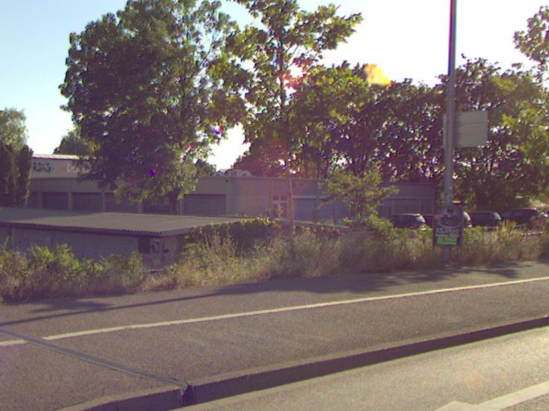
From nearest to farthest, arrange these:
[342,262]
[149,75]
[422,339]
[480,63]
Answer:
[422,339]
[342,262]
[149,75]
[480,63]

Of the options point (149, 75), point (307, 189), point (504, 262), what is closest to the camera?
point (504, 262)

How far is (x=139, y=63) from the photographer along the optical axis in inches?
1676

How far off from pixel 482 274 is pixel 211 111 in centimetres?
596

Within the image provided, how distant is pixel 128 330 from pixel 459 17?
13.5 m

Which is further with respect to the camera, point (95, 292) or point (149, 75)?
point (149, 75)

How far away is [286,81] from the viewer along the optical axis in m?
16.2

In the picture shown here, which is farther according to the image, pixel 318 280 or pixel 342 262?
pixel 342 262

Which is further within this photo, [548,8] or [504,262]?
[548,8]

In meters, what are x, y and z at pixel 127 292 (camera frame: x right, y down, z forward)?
(-1.96, 1.13, 10.57)

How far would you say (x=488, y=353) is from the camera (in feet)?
28.7

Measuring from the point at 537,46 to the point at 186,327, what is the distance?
22285 millimetres

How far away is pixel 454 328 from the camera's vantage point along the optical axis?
377 inches

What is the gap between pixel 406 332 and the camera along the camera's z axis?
8.99 metres

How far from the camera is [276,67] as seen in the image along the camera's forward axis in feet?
54.8

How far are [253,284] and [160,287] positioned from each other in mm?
1662

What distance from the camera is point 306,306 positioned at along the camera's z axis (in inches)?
414

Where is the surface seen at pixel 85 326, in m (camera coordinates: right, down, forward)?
(-1.90, 1.19, 7.94)

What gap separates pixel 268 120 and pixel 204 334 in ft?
25.7

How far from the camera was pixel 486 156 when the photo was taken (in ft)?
262

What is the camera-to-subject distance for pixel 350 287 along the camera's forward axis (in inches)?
496

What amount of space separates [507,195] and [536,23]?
190 feet

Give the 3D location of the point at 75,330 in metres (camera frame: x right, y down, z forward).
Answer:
(-1.95, 1.20, 7.71)
